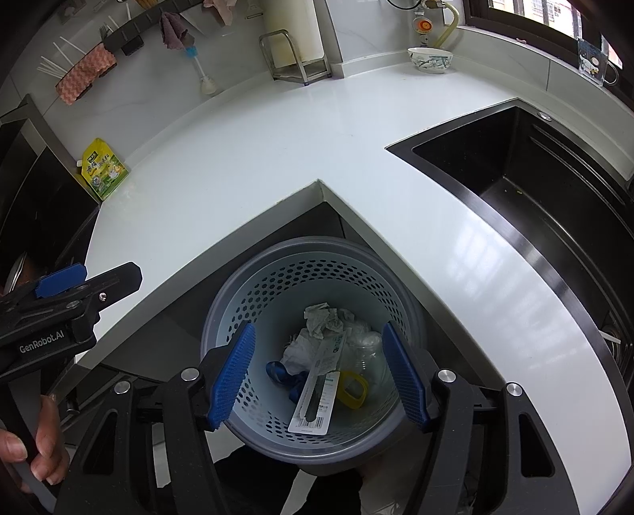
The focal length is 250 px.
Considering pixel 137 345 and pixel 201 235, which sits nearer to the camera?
pixel 201 235

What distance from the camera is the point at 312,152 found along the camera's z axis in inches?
12.29

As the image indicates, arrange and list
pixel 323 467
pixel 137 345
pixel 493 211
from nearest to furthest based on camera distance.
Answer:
pixel 493 211 → pixel 137 345 → pixel 323 467

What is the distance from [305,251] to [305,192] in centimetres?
7.7

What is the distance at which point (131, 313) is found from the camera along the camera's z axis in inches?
9.81

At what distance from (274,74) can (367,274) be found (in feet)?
2.287

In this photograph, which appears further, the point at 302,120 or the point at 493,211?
the point at 302,120

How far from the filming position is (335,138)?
319mm

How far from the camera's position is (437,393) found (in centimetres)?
6.8

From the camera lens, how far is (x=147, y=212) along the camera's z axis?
1.190ft

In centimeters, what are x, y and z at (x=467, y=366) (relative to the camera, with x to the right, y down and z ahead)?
(14.7, 10.5, 19.1)

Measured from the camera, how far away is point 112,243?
357 mm

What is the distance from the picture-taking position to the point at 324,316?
42.1 centimetres

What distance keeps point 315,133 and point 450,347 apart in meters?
0.336

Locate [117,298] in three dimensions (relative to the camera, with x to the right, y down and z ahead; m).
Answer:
(-0.115, 0.021, 0.105)

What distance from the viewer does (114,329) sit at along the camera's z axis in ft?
0.802

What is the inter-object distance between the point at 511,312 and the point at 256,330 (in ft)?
1.132

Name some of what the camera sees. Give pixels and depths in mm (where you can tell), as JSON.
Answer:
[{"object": "black sink", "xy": [537, 177]}, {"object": "long white package", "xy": [317, 393], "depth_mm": 307}, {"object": "blue scrap", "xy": [279, 371], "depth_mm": 377}, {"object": "yellow ring", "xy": [351, 391]}, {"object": "grey perforated trash basket", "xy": [317, 253], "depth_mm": 316}]
